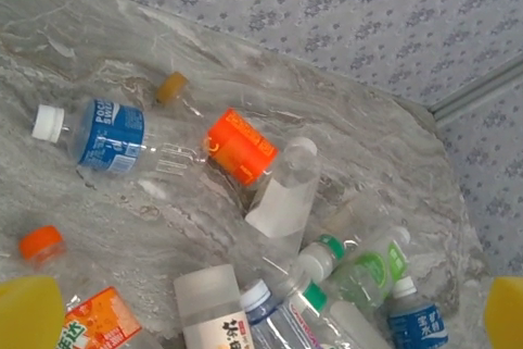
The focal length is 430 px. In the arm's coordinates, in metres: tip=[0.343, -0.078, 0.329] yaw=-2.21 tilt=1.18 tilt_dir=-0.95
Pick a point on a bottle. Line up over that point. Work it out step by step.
Bottle: at (219, 341)
Where the gripper would land: below the picture
Error right in the picture: about 0.137 m
Error up in the picture: about 0.047 m
Picture right, in the arm's axes = (cos(yaw), sin(yaw)) = (cos(-2.21), sin(-2.21)) = (-0.597, -0.803)
Picture up, in the arm's axes = (-sin(yaw), cos(yaw)) = (0.803, -0.597)
Move = error right * picture right + error up * picture up = 0.137 * (-0.597, -0.803) + 0.047 * (0.803, -0.597) = (-0.044, -0.138) m
Target = tip + move = (0.343, -0.078) + (-0.044, -0.138) = (0.299, -0.216) m
Length of the move = sqrt((-0.044)^2 + (-0.138)^2) = 0.145 m
Lined up to begin with (within 0.02 m)? 0.145 >= 0.02, so no
